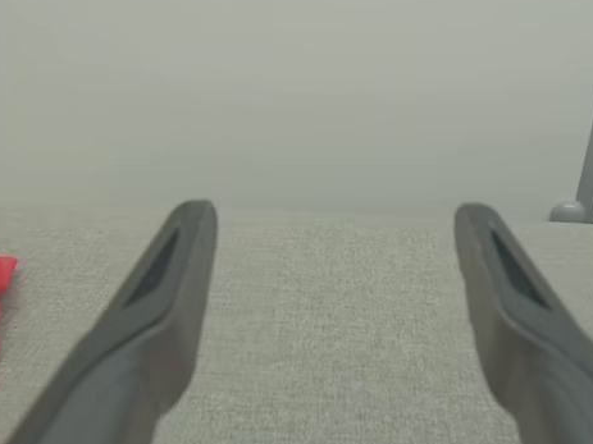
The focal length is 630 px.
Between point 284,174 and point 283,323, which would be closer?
point 283,323

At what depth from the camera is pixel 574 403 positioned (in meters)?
0.070

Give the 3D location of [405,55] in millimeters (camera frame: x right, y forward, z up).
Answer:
(115, 643, 174)

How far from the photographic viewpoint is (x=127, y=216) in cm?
44.5

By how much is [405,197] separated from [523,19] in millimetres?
235

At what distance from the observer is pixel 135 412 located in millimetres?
74

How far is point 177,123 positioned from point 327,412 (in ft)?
1.651

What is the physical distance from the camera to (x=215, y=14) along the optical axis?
2.116ft

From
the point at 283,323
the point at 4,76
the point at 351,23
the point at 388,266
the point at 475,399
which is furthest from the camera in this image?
the point at 4,76

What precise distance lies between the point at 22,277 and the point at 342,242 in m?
0.186

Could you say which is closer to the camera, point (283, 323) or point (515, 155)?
point (283, 323)

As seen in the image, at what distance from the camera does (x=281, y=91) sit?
677 millimetres

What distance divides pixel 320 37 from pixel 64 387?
61.1 centimetres

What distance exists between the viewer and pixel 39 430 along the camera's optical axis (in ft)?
0.223

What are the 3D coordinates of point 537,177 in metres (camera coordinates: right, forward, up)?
(0.276, 0.694, 0.050)

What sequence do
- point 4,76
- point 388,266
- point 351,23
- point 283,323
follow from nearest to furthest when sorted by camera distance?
1. point 283,323
2. point 388,266
3. point 351,23
4. point 4,76

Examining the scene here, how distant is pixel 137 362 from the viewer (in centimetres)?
7.6

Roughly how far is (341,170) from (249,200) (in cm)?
11.6

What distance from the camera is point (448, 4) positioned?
61.2 cm

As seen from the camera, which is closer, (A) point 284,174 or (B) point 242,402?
(B) point 242,402

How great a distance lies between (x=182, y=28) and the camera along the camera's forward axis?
657mm

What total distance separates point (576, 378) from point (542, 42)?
62.5cm

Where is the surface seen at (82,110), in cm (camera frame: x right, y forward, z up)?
(-23.7, 71.5, 12.4)
